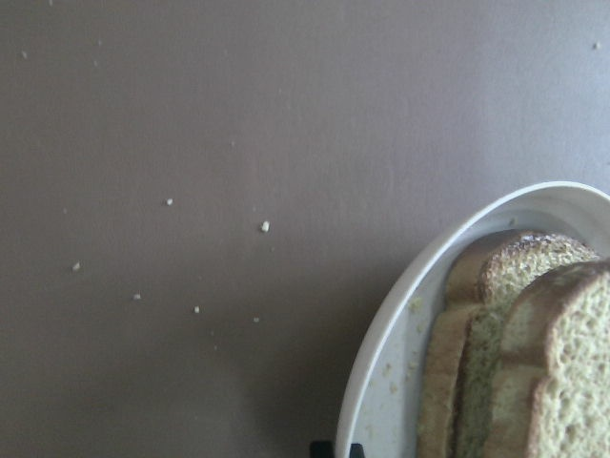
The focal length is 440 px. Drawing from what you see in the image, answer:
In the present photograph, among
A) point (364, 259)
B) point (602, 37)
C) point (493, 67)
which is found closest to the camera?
point (364, 259)

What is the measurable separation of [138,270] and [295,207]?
7.1 centimetres

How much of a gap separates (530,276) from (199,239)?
0.14 meters

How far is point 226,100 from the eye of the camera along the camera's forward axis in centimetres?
19.2

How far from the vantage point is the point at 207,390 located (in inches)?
7.25

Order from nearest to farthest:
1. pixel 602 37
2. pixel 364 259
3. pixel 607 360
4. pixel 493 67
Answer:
pixel 607 360
pixel 364 259
pixel 493 67
pixel 602 37

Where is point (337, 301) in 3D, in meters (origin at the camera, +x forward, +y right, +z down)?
(0.205, 0.015, 0.032)

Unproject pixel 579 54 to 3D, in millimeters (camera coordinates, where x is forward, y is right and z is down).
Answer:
(258, 160, -103)

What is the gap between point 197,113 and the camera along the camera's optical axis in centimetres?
18.7

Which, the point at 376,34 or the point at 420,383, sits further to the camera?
the point at 376,34

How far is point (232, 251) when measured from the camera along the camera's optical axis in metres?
0.19

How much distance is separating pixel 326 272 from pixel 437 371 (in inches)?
2.47

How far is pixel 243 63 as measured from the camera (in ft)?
0.64

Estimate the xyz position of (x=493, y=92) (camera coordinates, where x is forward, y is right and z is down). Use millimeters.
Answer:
(235, 100, -74)

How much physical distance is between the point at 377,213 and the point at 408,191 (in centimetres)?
2.0

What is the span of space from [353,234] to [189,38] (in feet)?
0.36

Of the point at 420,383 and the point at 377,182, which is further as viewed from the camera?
the point at 377,182

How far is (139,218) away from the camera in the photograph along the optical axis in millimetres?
179

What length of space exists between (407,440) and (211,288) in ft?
0.34

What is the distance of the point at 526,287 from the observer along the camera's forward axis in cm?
17.8

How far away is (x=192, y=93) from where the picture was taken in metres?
0.19

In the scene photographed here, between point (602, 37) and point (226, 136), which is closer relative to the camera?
point (226, 136)

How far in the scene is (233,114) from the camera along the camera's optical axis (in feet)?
0.63
